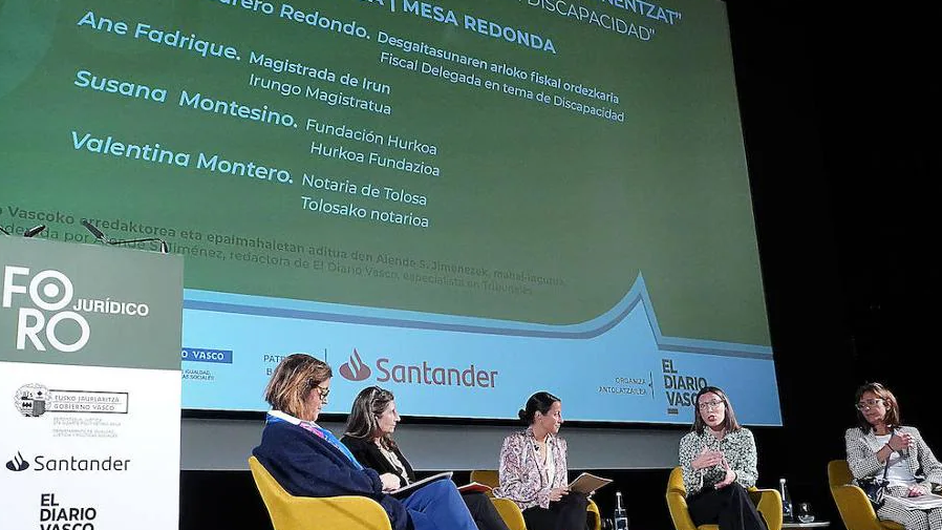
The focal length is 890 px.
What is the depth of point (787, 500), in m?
4.996
